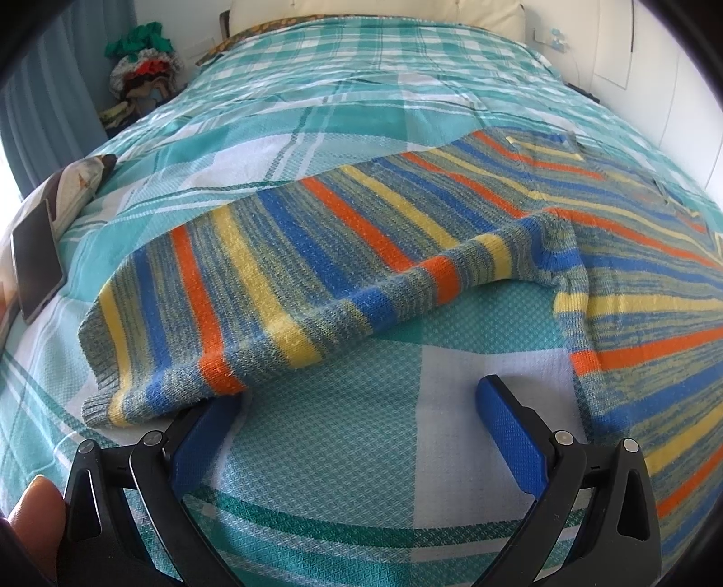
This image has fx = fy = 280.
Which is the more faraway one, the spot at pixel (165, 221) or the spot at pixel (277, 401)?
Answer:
spot at pixel (165, 221)
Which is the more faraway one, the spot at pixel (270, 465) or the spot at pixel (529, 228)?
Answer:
spot at pixel (529, 228)
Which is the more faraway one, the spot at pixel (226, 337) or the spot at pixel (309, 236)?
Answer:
spot at pixel (309, 236)
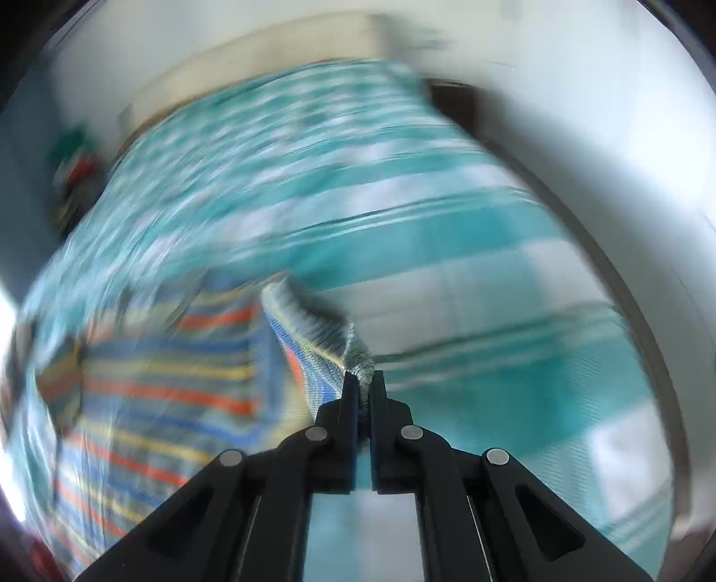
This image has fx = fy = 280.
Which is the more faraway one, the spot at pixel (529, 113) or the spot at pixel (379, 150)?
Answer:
spot at pixel (529, 113)
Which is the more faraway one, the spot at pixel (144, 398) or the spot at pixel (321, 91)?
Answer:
spot at pixel (321, 91)
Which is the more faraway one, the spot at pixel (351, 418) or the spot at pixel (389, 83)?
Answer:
spot at pixel (389, 83)
